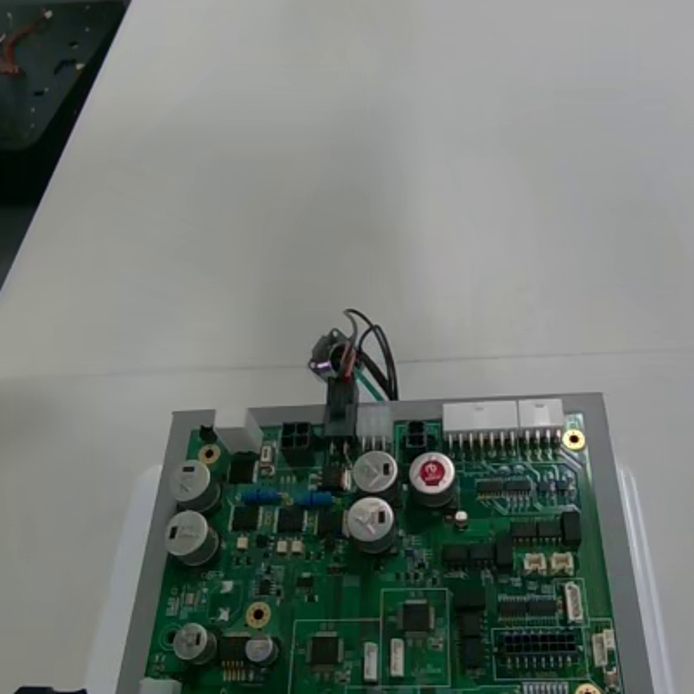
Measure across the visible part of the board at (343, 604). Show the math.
Actual size ≈ 17.3 cm
Edges: (158, 604), (609, 604)
Apparent size = 609 − 158 = 451 px
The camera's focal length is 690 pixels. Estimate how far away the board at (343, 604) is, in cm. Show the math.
Distance from the camera = focal length × actual size / apparent size = 690 × 17.3 / 451 = 26.5 cm
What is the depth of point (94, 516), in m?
0.445
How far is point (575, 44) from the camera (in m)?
0.700
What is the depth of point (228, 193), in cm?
61.9
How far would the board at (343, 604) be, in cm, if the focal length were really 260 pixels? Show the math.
Distance from the camera = focal length × actual size / apparent size = 260 × 17.3 / 451 = 10.0 cm
